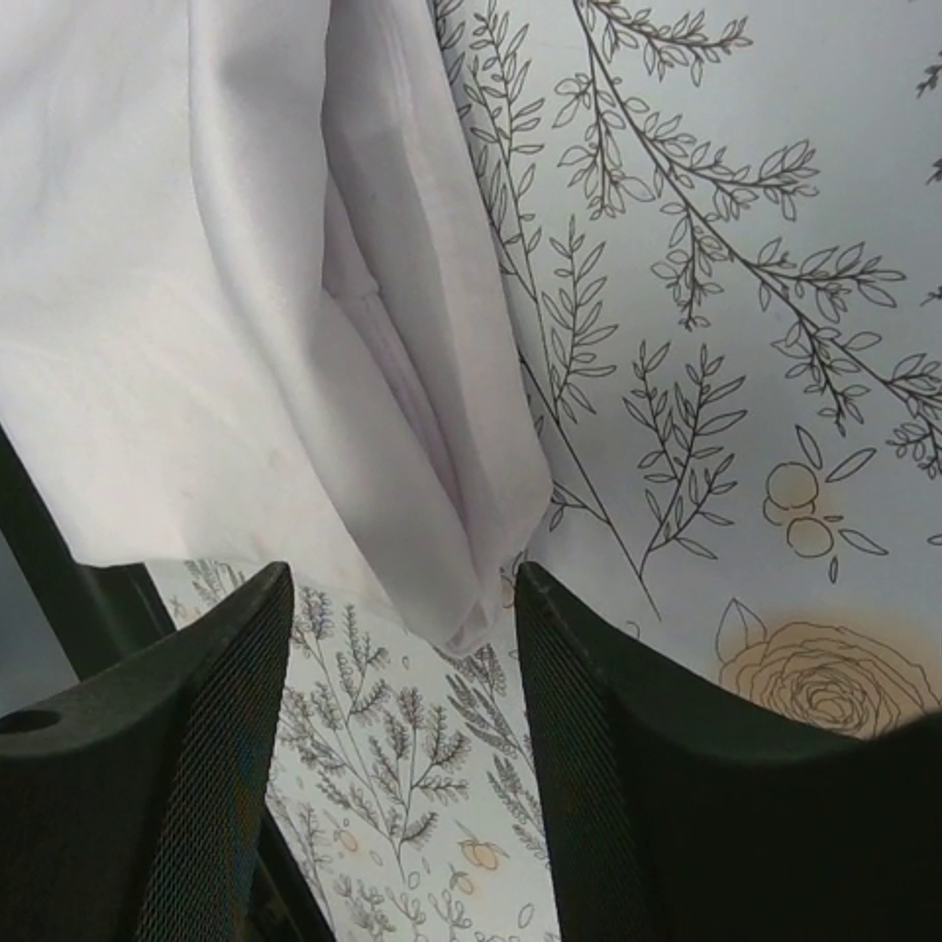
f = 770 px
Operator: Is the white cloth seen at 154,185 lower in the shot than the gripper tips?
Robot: No.
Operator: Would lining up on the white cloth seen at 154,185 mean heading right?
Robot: No.
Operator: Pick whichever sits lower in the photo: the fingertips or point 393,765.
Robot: Point 393,765 is lower in the photo.
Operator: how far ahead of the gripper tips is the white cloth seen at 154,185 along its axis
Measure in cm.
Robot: Roughly 7.0 centimetres ahead of the tips.
